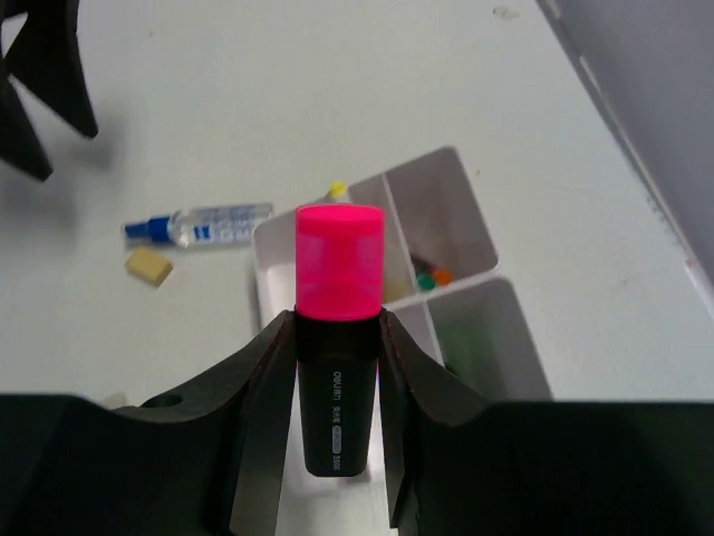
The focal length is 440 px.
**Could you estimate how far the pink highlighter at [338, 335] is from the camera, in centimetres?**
13.5 cm

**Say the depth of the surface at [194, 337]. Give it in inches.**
14.2 in

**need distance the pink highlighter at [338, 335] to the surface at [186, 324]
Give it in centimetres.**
26.9 cm

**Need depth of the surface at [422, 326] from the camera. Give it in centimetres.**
26.6 cm

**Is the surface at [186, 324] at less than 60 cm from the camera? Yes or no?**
yes

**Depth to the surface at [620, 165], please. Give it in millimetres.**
467 mm

